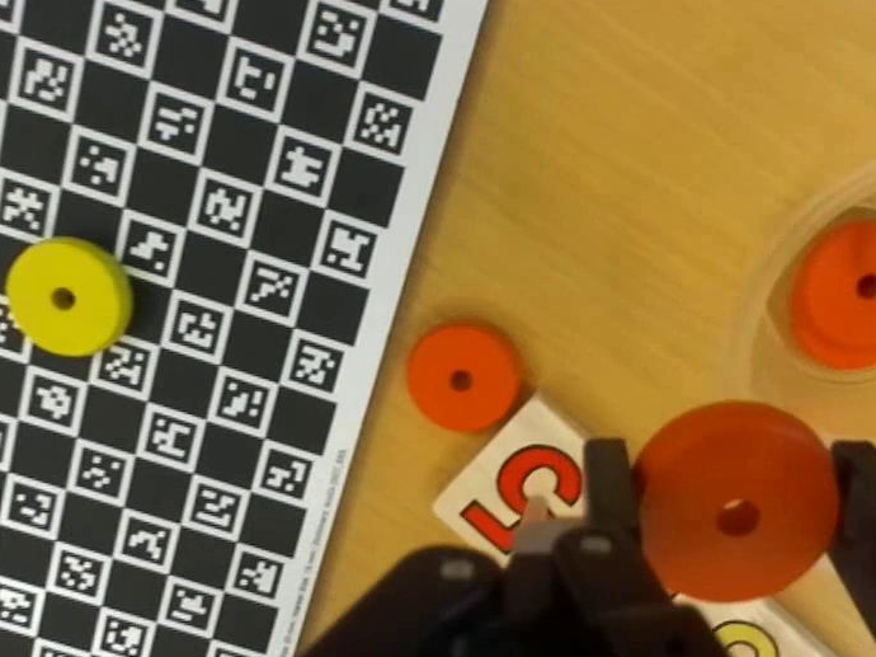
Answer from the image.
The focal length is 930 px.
[request] Planning a pinch grasp on the yellow disc at pixel (43, 280): how wide is it in millimetres? A rough figure will do.
[reply] It measures about 38 millimetres.
[request] Which is farther away in this picture, the orange disc at pixel (738, 450) or the yellow disc at pixel (43, 280)?
[reply] My answer is the yellow disc.
[request] For the log: distance between the yellow disc at pixel (43, 280) and the orange disc at pixel (738, 450) in millimetres? A rough figure will do.
[reply] It comes to 234 millimetres.
